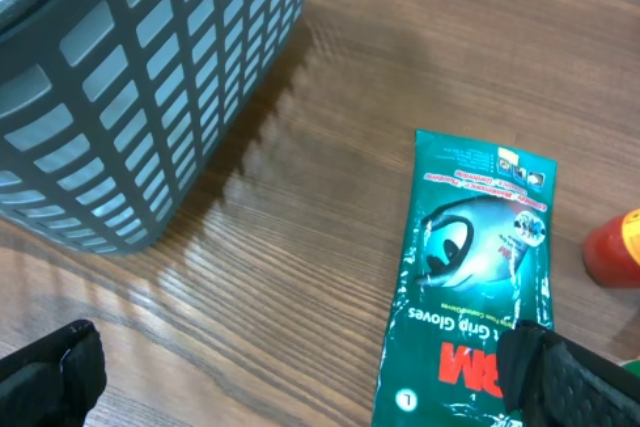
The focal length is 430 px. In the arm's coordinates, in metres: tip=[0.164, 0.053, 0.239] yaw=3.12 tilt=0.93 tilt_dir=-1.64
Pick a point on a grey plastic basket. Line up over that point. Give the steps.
Grey plastic basket: pixel (66, 100)
Going straight down, the gripper lands at: (283, 390)
Gap right in the image: about -0.092 m
Gap up in the image: about 0.094 m
Image right, in the arm's axes = (cos(yaw), sin(yaw)) = (cos(3.12), sin(3.12)) = (-1.000, 0.022)
Image up, in the arm's axes = (-sin(yaw), cos(yaw)) = (-0.022, -1.000)
Move = gap right * image right + gap up * image up = -0.092 * (-1.000, 0.022) + 0.094 * (-0.022, -1.000) = (0.090, -0.096) m
New position = tip + move = (0.164, 0.053) + (0.090, -0.096) = (0.254, -0.043) m
Length of the move = sqrt(0.090^2 + (-0.096)^2) = 0.132 m
Lined up to begin with (within 0.02 m)? 0.132 >= 0.02, so no
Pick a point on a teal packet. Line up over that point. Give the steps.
Teal packet: pixel (473, 280)
Going straight down, the gripper lands at: (283, 390)
Gap right in the image: about 0.155 m
Gap up in the image: about 0.084 m
Image right, in the arm's axes = (cos(yaw), sin(yaw)) = (cos(3.12), sin(3.12)) = (-1.000, 0.022)
Image up, in the arm's axes = (-sin(yaw), cos(yaw)) = (-0.022, -1.000)
Move = gap right * image right + gap up * image up = 0.155 * (-1.000, 0.022) + 0.084 * (-0.022, -1.000) = (-0.157, -0.081) m
New position = tip + move = (0.164, 0.053) + (-0.157, -0.081) = (0.007, -0.028) m
Length of the move = sqrt((-0.157)^2 + (-0.081)^2) = 0.177 m
Lined up to begin with (within 0.02 m)? 0.177 >= 0.02, so no
